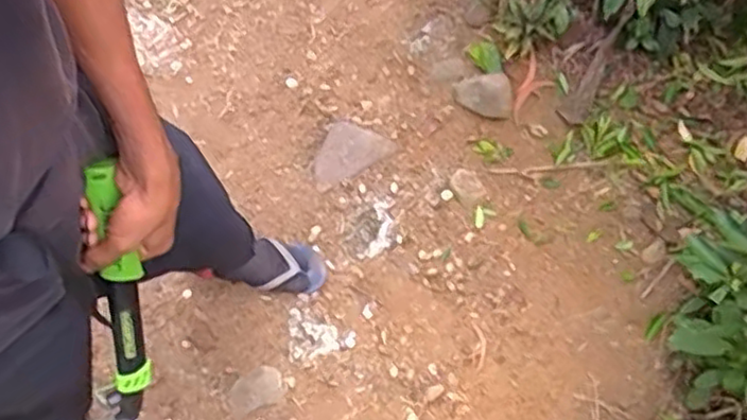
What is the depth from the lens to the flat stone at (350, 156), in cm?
151.3
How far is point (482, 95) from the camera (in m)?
1.522
